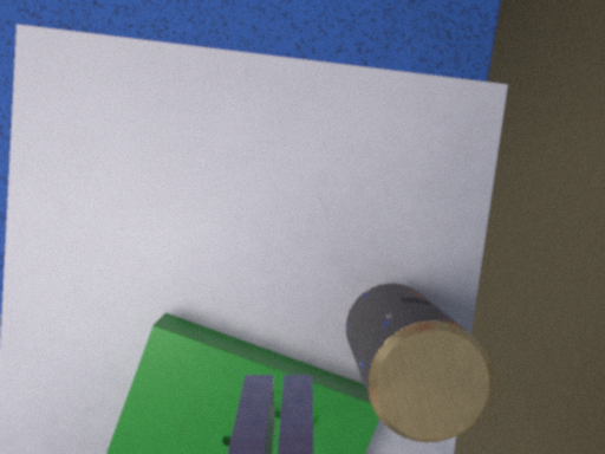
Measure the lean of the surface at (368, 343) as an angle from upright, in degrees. 0 degrees
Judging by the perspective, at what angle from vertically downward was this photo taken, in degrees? 5 degrees
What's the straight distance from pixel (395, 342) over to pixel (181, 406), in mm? 178 mm
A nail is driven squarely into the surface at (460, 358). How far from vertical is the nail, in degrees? 0 degrees
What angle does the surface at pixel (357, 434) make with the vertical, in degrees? 90 degrees
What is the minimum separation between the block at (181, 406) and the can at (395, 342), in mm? 17 mm
